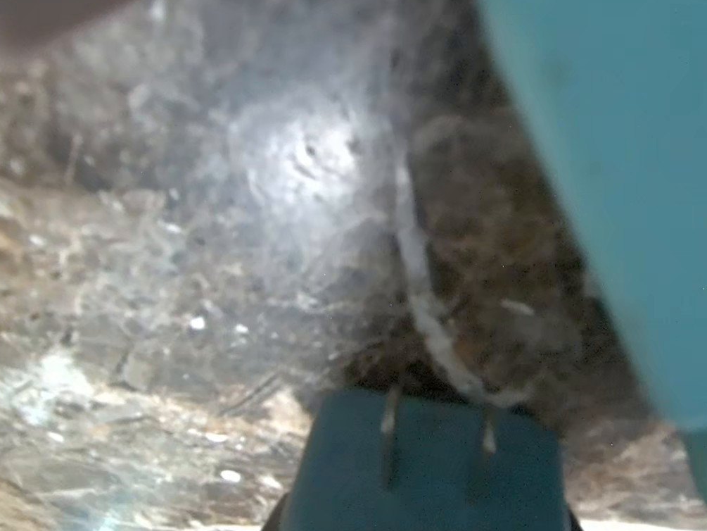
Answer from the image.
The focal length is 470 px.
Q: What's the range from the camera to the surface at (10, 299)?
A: 101 mm
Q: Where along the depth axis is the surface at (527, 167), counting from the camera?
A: 53 mm
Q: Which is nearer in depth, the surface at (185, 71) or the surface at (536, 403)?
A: The surface at (185, 71)
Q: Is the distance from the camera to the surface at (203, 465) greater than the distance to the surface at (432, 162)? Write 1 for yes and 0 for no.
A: 1
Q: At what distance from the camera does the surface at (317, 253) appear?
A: 71 mm
